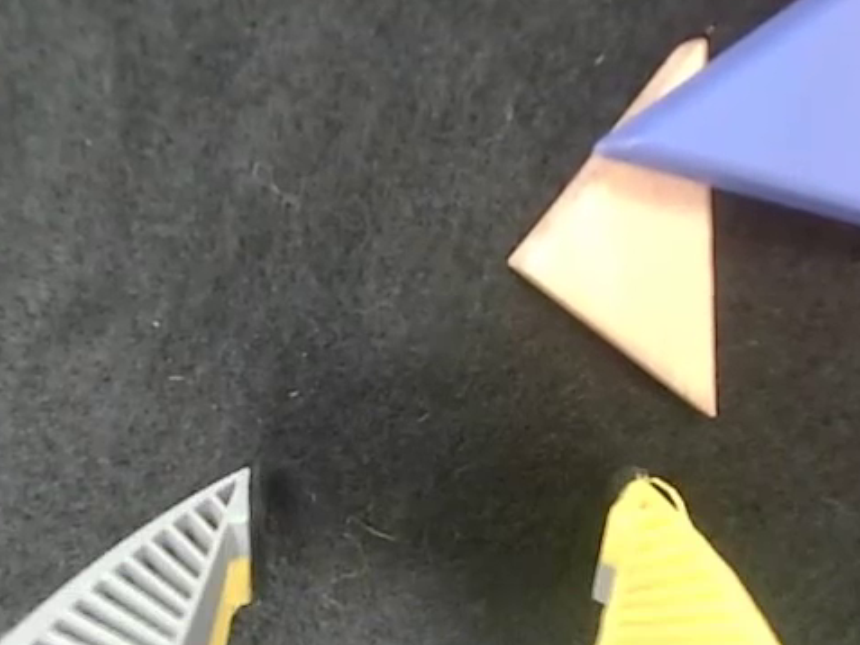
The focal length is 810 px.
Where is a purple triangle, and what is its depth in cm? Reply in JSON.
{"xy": [790, 103], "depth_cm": 10.0}
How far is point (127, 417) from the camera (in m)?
0.13
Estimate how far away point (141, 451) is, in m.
0.13
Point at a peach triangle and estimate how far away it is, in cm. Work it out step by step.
Location: (635, 283)
Opposite edges: (608, 341), (709, 208)
Size in pixels = sqrt((709 - 608)^2 + (341 - 208)^2) = 167 px
Real size ≈ 2.2 cm
Depth = focal length * real size / size in pixels = 810 * 2.2 / 167 = 10.7 cm
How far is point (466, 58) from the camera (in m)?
0.11
